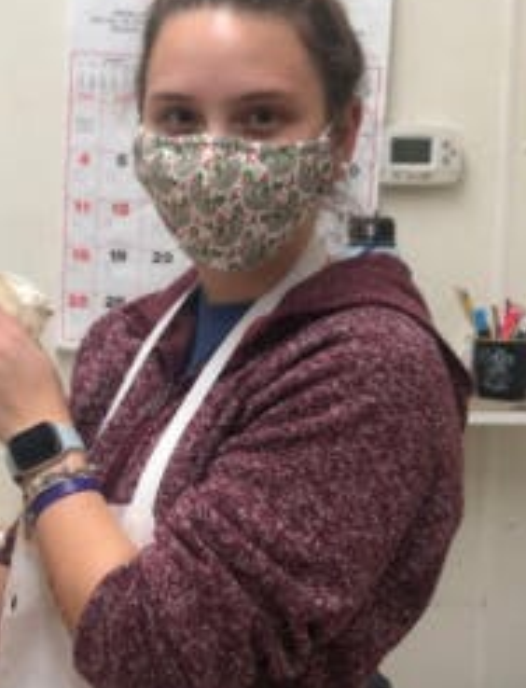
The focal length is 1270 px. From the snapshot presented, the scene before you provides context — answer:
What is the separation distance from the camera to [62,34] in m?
2.00

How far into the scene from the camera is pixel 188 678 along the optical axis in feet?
2.77

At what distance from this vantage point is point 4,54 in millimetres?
1993

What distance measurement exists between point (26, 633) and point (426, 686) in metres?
1.28

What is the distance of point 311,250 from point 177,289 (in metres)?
0.14

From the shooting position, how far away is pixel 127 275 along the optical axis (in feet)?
6.69

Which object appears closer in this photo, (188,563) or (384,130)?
(188,563)

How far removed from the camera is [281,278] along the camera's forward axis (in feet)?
3.56

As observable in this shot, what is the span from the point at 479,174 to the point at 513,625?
0.75 metres

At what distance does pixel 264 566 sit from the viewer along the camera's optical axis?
84 cm

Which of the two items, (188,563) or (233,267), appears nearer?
(188,563)

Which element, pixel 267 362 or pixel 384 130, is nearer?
pixel 267 362

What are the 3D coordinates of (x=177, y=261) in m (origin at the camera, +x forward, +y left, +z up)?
(2.04, 0.14, 0.13)

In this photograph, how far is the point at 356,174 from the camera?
207cm

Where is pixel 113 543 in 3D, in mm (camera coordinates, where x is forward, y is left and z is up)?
(884, 105, -141)

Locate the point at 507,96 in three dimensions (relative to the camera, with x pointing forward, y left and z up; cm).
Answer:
(212, -38, 38)

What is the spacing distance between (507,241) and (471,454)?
35cm

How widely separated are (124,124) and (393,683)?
1019mm

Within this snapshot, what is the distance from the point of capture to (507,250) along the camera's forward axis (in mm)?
2134

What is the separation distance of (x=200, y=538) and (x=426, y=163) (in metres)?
1.32

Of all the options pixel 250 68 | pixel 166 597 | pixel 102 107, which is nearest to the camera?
pixel 166 597

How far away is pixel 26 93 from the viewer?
200 centimetres

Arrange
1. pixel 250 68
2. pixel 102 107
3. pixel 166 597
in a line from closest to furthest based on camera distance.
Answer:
pixel 166 597, pixel 250 68, pixel 102 107
